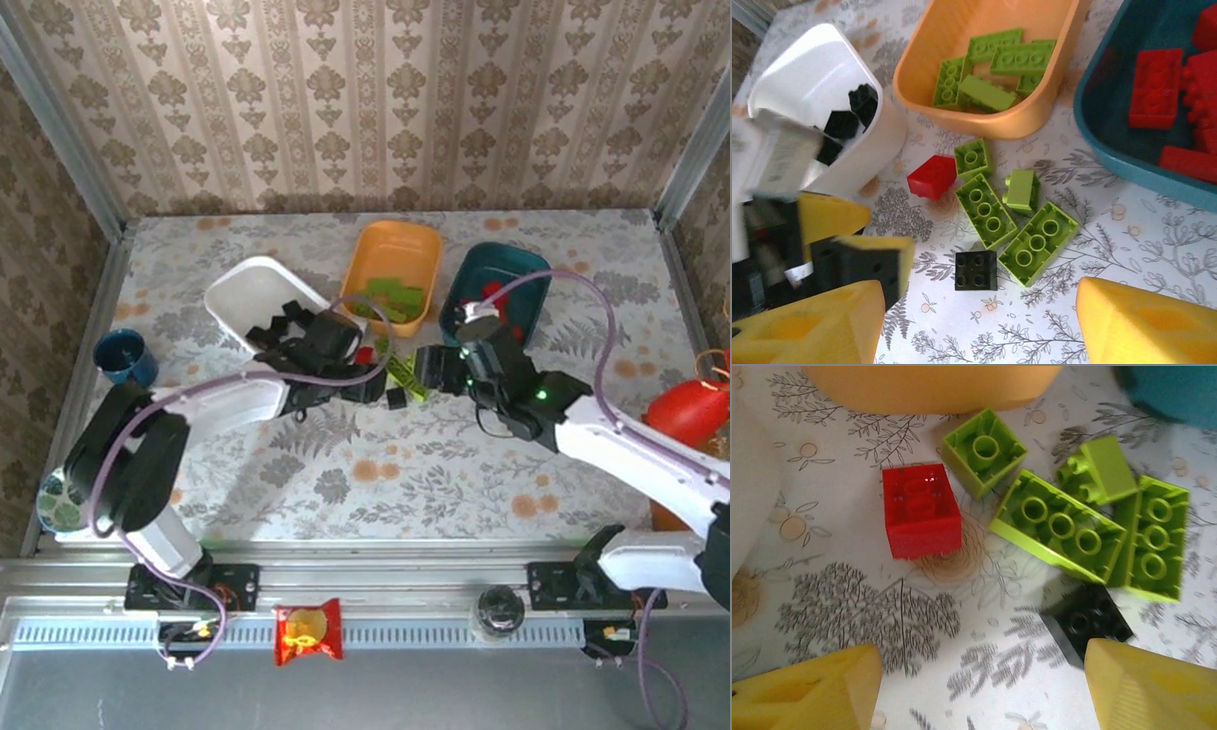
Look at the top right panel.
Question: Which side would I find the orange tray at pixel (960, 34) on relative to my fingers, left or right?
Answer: left

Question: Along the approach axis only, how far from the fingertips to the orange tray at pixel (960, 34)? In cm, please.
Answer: 33.2 cm

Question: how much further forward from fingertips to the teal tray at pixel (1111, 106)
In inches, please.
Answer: 7.7 in

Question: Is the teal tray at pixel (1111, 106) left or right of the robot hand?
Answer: right

